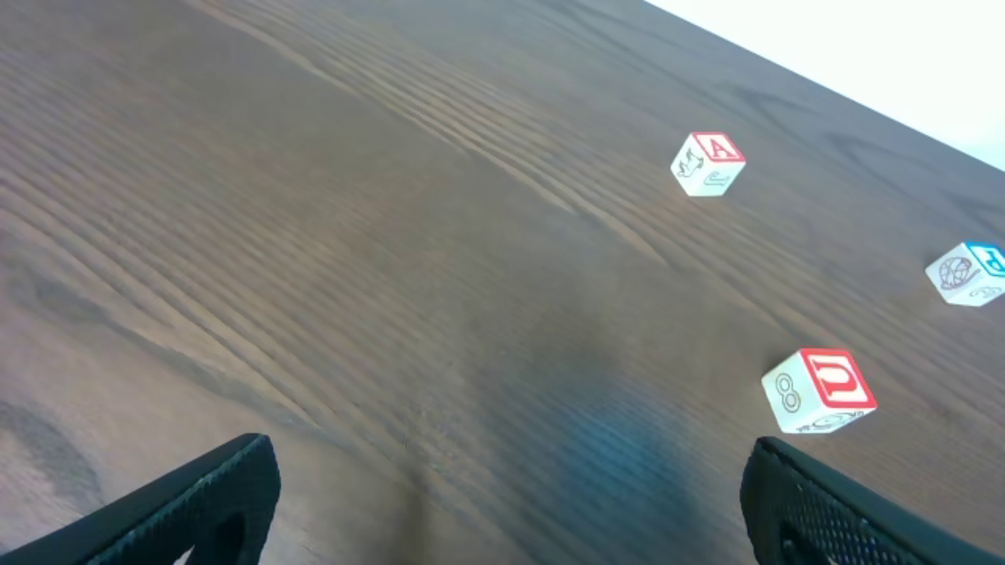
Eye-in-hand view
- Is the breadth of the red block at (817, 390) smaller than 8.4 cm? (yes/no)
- Yes
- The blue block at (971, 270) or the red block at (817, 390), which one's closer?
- The red block
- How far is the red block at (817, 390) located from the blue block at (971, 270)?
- 19 cm
